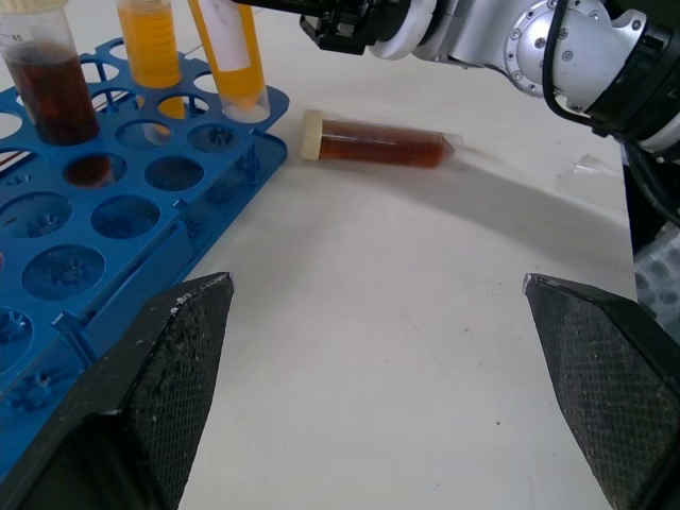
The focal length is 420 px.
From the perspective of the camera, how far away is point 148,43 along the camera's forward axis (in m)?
0.24

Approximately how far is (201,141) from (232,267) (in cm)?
7.5

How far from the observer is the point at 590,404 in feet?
0.25

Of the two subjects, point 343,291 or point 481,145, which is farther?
point 481,145

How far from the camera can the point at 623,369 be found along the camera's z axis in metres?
0.07

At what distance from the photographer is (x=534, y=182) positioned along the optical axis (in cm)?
33.6

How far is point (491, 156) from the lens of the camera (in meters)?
0.35

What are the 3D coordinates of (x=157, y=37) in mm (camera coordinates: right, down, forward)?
(-105, -126, 237)

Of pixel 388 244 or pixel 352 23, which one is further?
pixel 388 244

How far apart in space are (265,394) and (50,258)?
108 millimetres

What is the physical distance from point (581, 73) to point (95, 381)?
267 mm

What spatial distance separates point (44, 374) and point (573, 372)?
0.20 meters

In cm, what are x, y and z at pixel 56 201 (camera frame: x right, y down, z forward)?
(-13.3, -2.6, 19.4)

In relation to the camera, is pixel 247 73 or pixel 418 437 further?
pixel 247 73

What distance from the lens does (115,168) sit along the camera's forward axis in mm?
219

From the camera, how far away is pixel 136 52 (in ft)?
0.78

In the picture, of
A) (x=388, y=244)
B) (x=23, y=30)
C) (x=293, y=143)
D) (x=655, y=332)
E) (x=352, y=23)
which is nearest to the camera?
(x=655, y=332)

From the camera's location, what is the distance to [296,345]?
0.687ft

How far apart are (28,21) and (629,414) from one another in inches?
9.20

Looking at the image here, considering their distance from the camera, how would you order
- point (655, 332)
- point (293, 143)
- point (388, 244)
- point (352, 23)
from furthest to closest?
1. point (293, 143)
2. point (388, 244)
3. point (352, 23)
4. point (655, 332)

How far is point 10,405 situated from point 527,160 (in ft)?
1.23

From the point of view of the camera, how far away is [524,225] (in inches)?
11.76

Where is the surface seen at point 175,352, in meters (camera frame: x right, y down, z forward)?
(-0.027, 0.016, 0.068)
